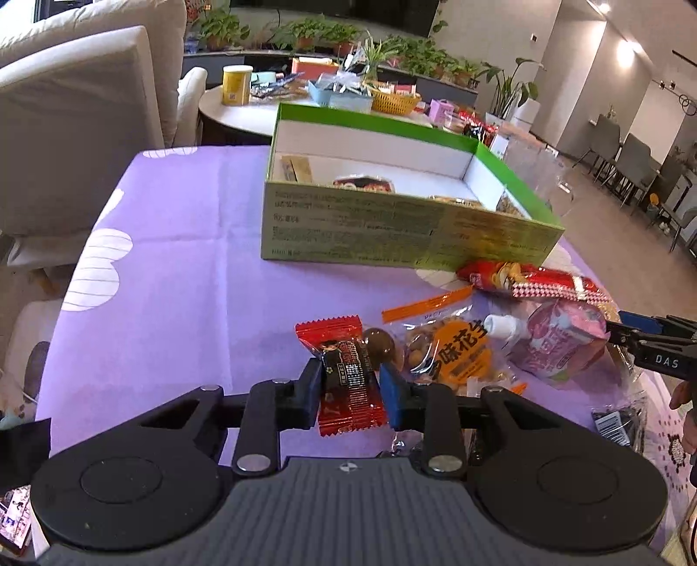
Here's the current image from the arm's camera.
How far into the scene is the green box seen at (392,231), counting from the camera, in inches? Tell me briefly.
I'd estimate 9.8 in.
depth of the point at (134,123)
Measure in inches. Tell me briefly.
Roughly 16.2 in.
Quick one: depth of the long red packet seen at (527,281), in inches? Tell me briefly.
Roughly 7.9 in.
Who's farther from the camera here, the point at (573,276) or the point at (301,423)? Tell me briefly.
The point at (573,276), I'd say.
In this image, which is closer: the point at (499,75) or the pink spouted pouch seen at (558,340)? Tell me briefly.
The pink spouted pouch seen at (558,340) is nearer.
